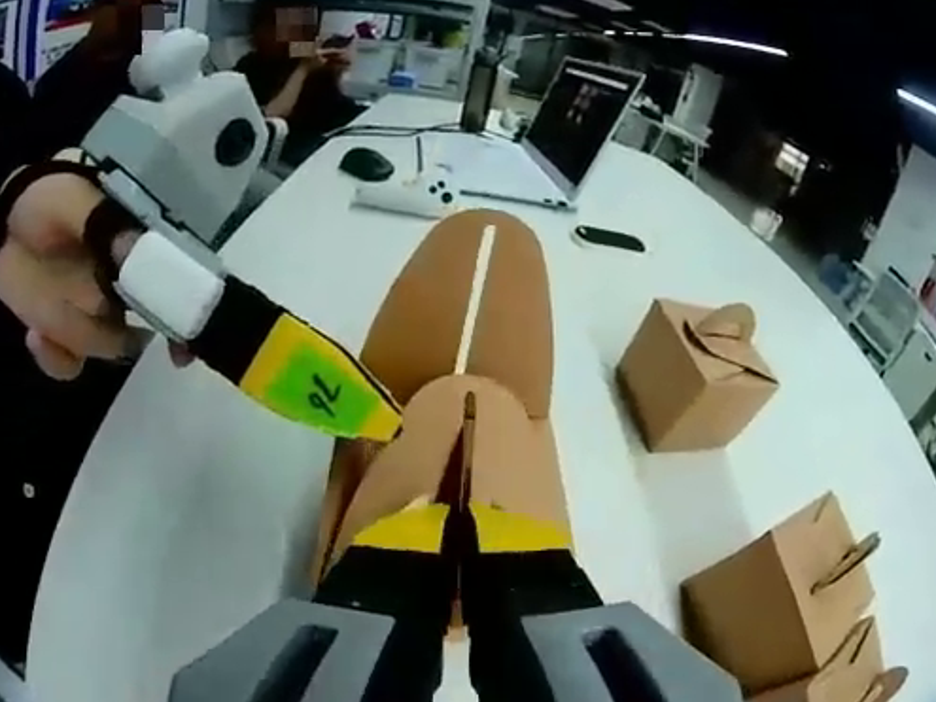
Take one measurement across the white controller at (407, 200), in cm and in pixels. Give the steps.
Physical size ~ 10.6 cm
Edge pixels: (375, 208), (456, 189)
Size in the image = sqrt((456 - 375)**2 + (208 - 189)**2) = 83 px
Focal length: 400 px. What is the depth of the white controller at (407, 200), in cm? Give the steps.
Depth = focal length * physical size / size in the image = 400 * 10.6 / 83 = 51.1 cm
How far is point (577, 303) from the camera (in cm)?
41.8
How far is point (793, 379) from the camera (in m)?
0.398
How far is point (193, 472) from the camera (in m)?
0.193
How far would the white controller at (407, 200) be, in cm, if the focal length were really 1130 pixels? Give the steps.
Depth = focal length * physical size / size in the image = 1130 * 10.6 / 83 = 144.3 cm
